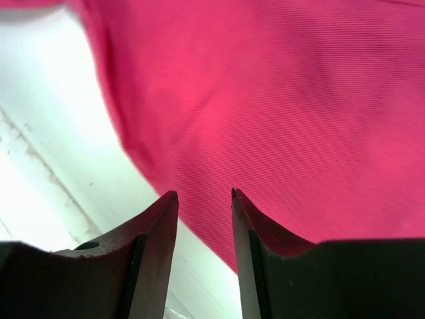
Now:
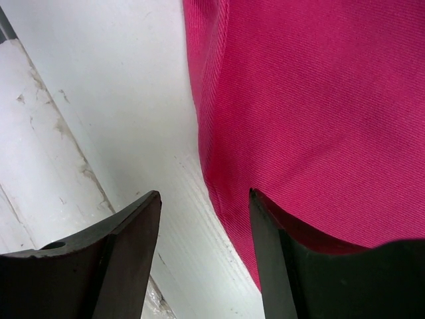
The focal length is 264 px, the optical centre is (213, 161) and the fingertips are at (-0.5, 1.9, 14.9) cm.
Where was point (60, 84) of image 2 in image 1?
[25, 118]
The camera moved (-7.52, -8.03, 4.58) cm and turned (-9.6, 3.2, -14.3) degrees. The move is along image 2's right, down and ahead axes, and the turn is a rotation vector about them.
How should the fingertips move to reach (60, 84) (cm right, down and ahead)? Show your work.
In image 1: (25, 118)
Lens distortion: small
Corrected for the turn = (25, 118) rotated by (9.6, -3.2, 14.3) degrees = (14, 15)
Shift in y = 15 − 84 = -69 px
Pixels from centre = 15 − 161 = -146 px
Depth = (focal length × move down − pixels from centre × move ahead) / shift = (264 × (-8.03) − (-146) × 4.58) / (-69) = (-2119.92 − (-668.68)) / (-69) = -1451.24 / (-69) = 21.0 cm
Right of the camera ≈ -12.4 cm
Down from the camera ≈ -6.2 cm
Offset = (right, down, depth) − fingertips = (-12.4, -6.2, 21.0) − (-0.5, 1.9, 14.9) = (-11.9, -8.1, 6.1) cm
Between the fingers? no
